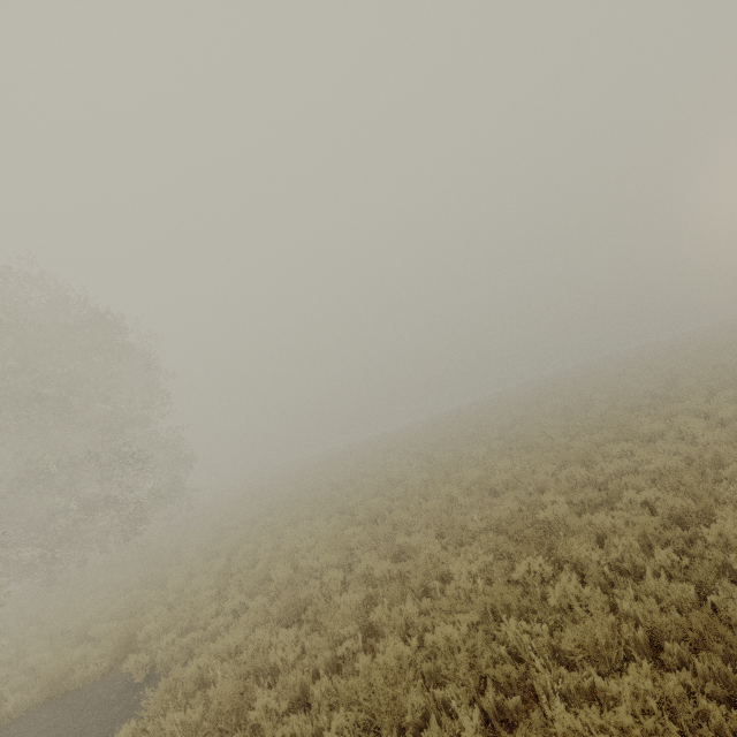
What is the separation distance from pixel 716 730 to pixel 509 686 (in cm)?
192

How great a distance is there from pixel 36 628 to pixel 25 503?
8095 millimetres

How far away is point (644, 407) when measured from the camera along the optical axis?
619 inches

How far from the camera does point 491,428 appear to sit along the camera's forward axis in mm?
22859

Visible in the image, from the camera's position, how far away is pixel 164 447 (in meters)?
28.5

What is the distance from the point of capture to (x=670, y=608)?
188 inches

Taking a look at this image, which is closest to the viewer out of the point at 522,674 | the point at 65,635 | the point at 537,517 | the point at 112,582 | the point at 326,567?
the point at 522,674

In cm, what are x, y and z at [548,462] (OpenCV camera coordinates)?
(594, 309, 1215)

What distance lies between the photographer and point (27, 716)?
808cm

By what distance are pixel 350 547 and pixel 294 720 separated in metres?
5.90

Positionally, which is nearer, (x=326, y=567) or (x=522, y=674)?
(x=522, y=674)

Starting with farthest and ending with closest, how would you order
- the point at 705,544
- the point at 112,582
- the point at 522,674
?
1. the point at 112,582
2. the point at 705,544
3. the point at 522,674

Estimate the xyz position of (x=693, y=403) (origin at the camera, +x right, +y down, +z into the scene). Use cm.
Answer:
(1145, 124, 1297)

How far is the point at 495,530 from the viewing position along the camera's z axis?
29.7 ft

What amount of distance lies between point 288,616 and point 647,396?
16.8 m

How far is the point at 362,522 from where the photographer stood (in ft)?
40.6

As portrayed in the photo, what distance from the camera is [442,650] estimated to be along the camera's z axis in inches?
202

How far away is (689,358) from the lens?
24859 millimetres

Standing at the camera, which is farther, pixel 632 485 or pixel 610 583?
pixel 632 485

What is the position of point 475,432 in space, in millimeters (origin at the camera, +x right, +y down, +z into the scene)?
(6793, 4076, 23500)

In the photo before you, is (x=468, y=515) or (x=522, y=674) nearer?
(x=522, y=674)

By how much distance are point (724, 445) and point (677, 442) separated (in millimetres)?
2500

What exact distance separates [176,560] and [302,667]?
12.5 m
